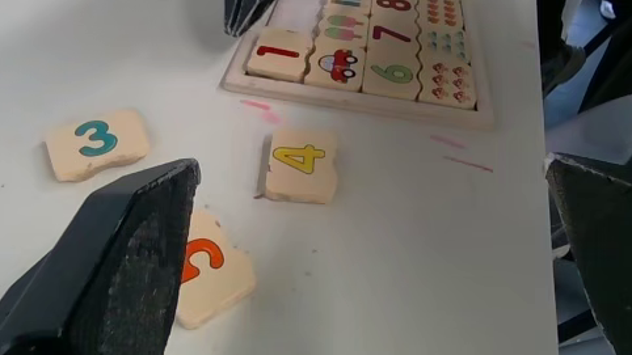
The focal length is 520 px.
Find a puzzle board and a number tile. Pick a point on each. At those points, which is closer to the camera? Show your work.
Puzzle board: at (370, 32), depth: about 28.8 cm
Number tile: at (98, 143), depth: about 20.7 cm
Depths: 20.7 < 28.8
Closer: number tile
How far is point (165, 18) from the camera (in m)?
0.287
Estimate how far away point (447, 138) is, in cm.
23.7
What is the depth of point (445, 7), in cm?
32.1
